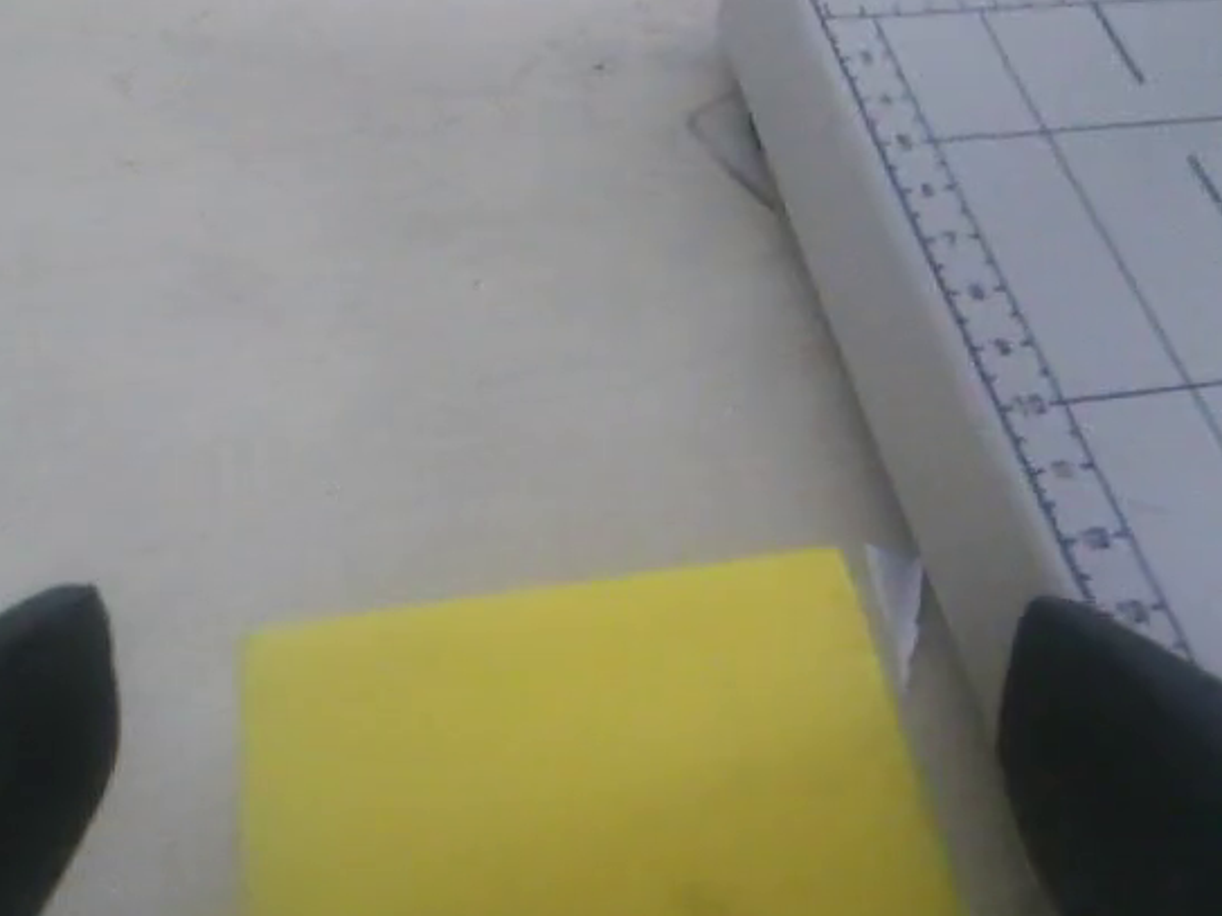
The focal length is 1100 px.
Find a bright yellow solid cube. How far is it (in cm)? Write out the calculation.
Location: (592, 822)
Endpoints: (244, 779), (921, 779)
Size in the image = 921 − 244 = 677 px
Physical size ≈ 5.8 cm
Distance = focal length × physical size ÷ size in the image = 1100 × 5.8 ÷ 677 = 9.4 cm
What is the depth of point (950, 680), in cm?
16.4
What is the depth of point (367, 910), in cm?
8.9
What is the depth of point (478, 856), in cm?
9.2
